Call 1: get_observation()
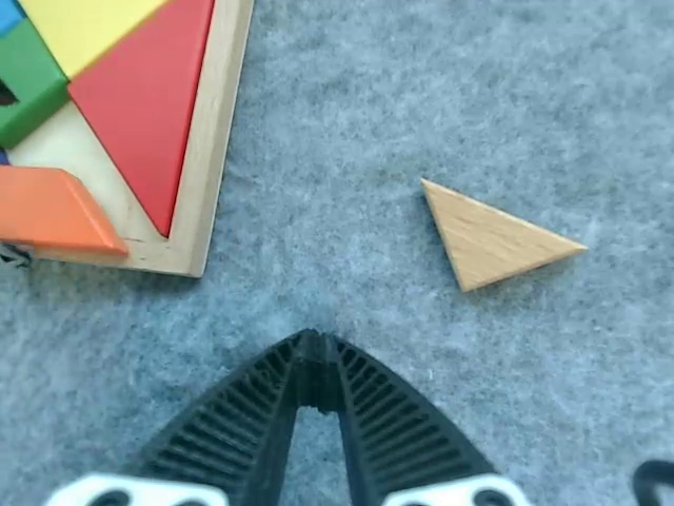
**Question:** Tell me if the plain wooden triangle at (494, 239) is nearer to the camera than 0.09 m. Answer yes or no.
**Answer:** No

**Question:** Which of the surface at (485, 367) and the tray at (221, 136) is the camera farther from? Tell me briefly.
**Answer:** the tray at (221, 136)

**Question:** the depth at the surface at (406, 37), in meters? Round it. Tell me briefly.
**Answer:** Somewhere near 0.15 m.

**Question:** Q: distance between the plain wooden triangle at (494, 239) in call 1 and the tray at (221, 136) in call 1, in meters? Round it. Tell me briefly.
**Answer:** Best guess: 0.09 m.

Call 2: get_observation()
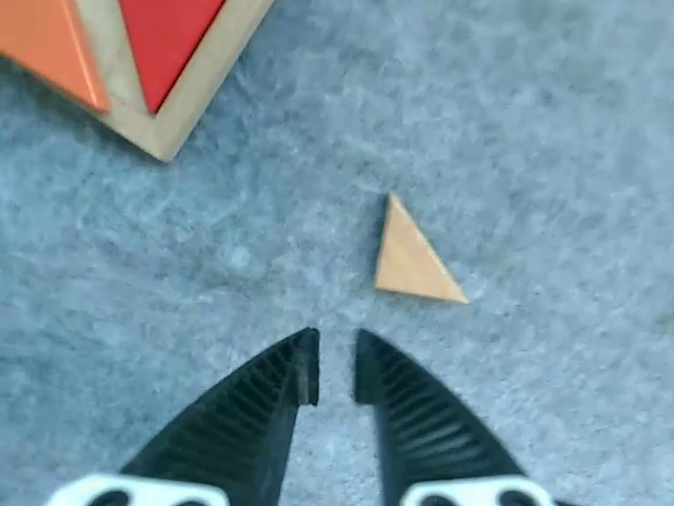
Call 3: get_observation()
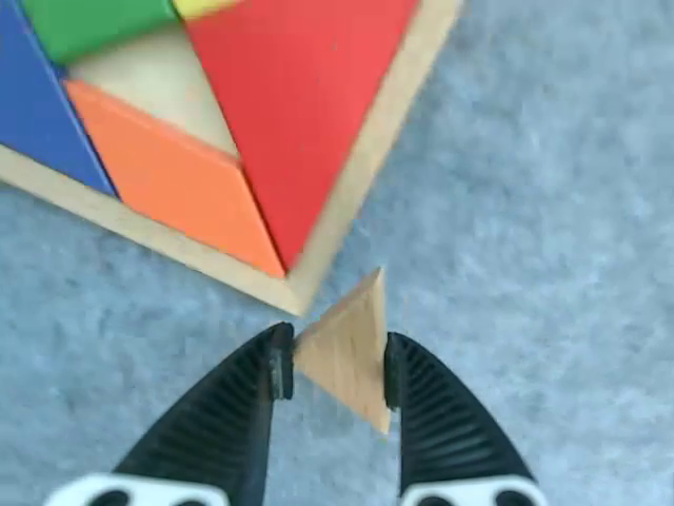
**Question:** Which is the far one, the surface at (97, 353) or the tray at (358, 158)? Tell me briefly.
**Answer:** My answer is the surface at (97, 353).

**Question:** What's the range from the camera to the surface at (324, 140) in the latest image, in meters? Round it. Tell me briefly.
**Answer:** 0.13 m from the camera.

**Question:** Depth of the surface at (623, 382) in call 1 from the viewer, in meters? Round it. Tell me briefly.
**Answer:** Close to 0.13 m.

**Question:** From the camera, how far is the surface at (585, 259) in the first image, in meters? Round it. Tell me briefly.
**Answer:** 0.13 m, roughly.

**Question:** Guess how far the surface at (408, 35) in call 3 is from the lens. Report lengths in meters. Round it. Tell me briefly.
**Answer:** 0.12 m or so.

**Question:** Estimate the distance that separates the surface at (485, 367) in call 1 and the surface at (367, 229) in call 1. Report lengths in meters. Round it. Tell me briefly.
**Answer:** Estimated: 0.05 m.

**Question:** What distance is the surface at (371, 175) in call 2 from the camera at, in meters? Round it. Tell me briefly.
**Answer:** 0.16 m.

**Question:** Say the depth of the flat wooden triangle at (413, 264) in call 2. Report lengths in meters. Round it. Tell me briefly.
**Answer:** Maybe 0.16 m.

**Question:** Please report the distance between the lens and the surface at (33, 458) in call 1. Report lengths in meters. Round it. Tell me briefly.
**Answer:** The depth is 0.15 m.

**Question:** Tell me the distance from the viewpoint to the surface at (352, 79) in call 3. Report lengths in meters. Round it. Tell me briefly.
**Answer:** Its depth is about 0.12 m.

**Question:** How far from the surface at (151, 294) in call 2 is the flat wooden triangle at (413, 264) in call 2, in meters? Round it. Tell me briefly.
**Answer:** Around 0.09 m.

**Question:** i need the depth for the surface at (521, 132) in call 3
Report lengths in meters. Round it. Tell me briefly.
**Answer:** The surface at (521, 132) in call 3 sits about 0.13 m away.

